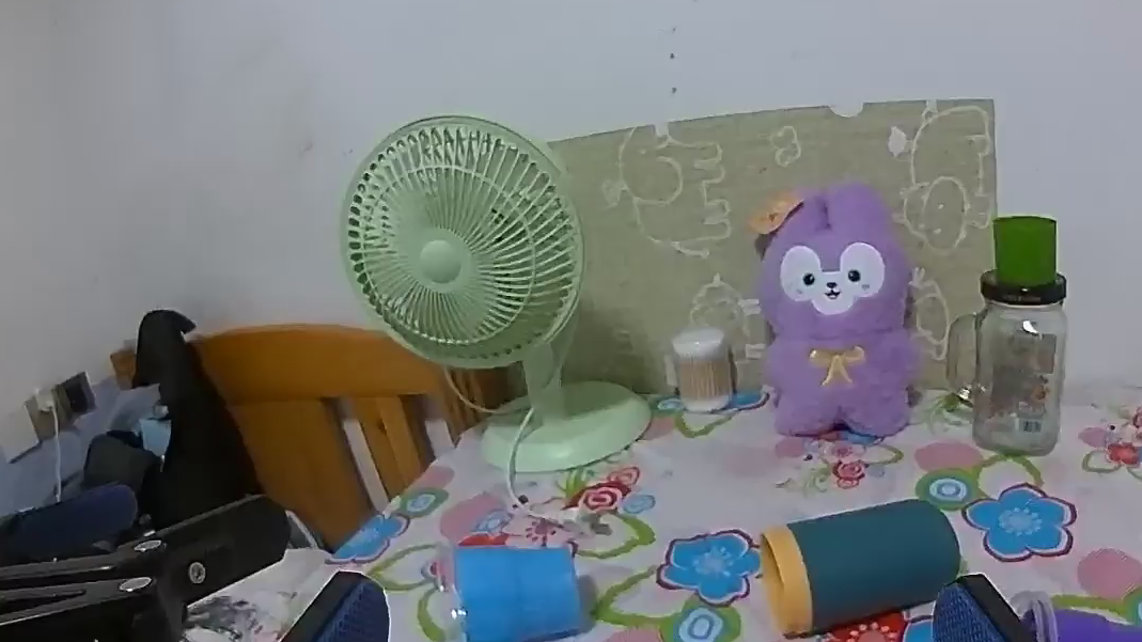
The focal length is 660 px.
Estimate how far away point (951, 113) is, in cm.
52.5
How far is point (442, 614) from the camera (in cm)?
41.9
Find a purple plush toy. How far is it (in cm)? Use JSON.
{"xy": [833, 275], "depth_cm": 54.6}
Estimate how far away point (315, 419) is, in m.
0.874
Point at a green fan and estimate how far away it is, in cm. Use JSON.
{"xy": [465, 255], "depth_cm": 48.5}
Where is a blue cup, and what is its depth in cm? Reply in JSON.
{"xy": [513, 597], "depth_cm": 35.7}
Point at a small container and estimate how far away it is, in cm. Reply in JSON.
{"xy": [1005, 351], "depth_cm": 46.1}
